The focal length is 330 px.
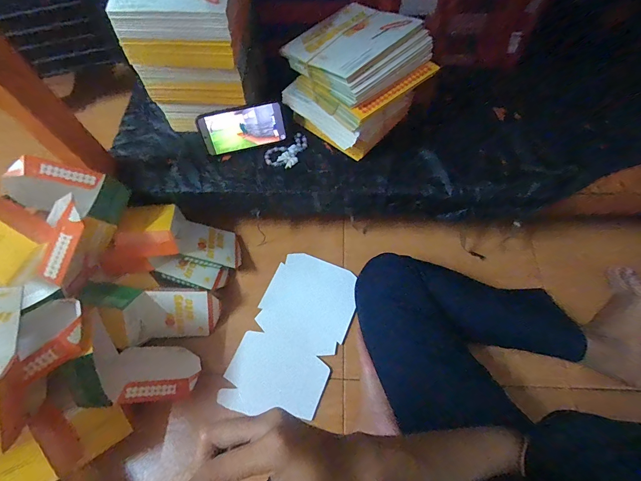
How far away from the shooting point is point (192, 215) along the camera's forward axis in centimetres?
65.5

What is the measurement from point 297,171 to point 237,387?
1.347ft

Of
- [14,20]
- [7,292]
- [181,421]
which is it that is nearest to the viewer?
[7,292]

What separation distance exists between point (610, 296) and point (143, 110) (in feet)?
3.295

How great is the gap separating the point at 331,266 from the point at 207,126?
0.360 m

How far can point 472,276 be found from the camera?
71.7 centimetres

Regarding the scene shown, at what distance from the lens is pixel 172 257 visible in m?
0.602

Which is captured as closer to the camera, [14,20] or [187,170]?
[187,170]

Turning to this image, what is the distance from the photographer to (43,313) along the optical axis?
50.9 centimetres

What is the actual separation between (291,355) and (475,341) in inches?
13.51

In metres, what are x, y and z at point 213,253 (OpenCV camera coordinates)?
(-0.211, 0.025, 0.645)

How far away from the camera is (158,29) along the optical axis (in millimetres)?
487

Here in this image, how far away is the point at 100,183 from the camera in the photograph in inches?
21.66

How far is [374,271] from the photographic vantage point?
613 millimetres

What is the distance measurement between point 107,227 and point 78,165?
114mm

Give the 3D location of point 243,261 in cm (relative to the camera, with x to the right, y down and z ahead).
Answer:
(-16.6, 4.6, 70.4)

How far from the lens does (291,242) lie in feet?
2.359

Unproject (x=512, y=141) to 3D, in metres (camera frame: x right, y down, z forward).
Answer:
(0.390, -0.201, 0.680)

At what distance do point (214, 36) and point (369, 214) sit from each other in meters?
0.382

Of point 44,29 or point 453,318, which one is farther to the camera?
point 44,29

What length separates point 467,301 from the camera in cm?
61.6

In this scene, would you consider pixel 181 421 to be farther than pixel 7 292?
Yes

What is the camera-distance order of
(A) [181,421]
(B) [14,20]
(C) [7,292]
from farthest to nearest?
(B) [14,20] > (A) [181,421] > (C) [7,292]
